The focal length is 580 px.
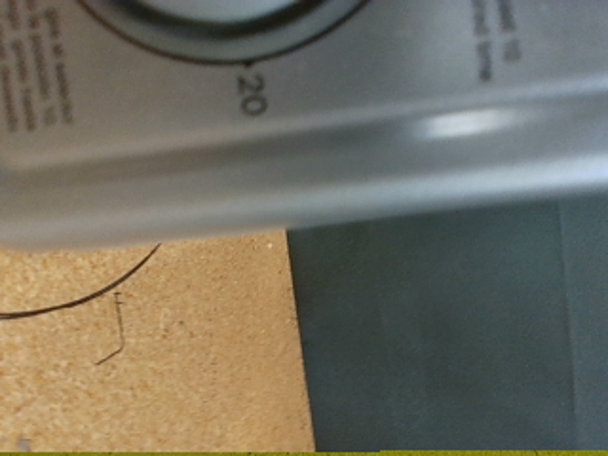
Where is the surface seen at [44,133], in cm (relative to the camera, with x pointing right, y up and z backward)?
(-3.0, 1.0, -6.5)

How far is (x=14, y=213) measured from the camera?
0.220ft

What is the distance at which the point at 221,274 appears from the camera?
0.325 metres

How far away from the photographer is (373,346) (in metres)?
0.441

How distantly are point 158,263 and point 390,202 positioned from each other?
8.53 inches

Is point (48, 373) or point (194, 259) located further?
point (194, 259)

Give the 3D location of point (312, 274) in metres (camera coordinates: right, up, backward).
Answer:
(0.000, -0.038, -0.448)

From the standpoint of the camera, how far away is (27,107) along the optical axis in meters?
0.065

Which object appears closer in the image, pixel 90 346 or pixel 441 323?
pixel 90 346

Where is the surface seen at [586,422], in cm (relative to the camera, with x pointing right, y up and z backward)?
(18.8, -13.6, -40.2)

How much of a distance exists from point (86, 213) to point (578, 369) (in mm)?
402

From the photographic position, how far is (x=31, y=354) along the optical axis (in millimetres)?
183

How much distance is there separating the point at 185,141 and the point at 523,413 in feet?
1.350

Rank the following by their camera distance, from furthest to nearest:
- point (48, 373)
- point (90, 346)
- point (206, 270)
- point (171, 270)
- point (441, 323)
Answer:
1. point (441, 323)
2. point (206, 270)
3. point (171, 270)
4. point (90, 346)
5. point (48, 373)

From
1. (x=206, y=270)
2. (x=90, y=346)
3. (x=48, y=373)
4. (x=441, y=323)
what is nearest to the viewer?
(x=48, y=373)

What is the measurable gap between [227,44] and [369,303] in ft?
1.272

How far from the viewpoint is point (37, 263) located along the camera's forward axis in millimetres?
190

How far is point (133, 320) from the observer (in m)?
0.239

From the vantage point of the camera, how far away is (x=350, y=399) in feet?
1.484

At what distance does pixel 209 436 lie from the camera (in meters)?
0.293

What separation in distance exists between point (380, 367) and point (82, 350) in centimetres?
27.6

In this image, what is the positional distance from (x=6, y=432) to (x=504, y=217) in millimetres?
327

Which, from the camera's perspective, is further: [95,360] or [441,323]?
[441,323]
